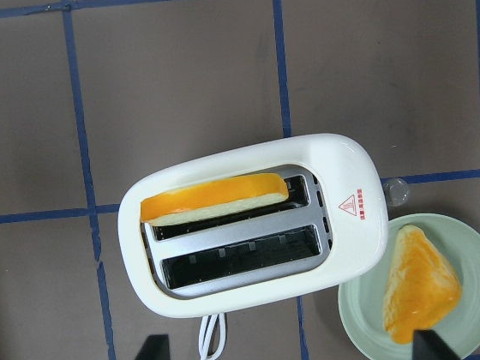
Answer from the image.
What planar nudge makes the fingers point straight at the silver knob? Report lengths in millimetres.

right 108 mm, then up 47 mm

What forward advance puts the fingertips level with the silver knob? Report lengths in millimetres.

188 mm

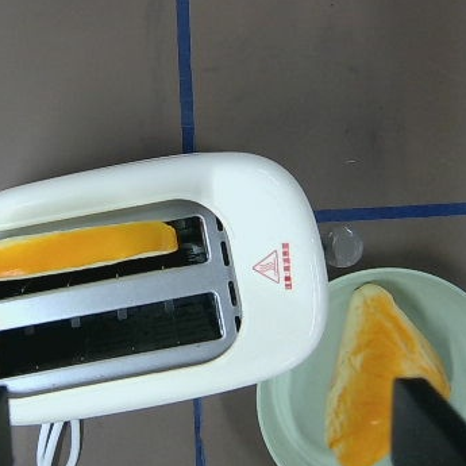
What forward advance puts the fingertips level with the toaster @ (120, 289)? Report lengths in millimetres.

174 mm

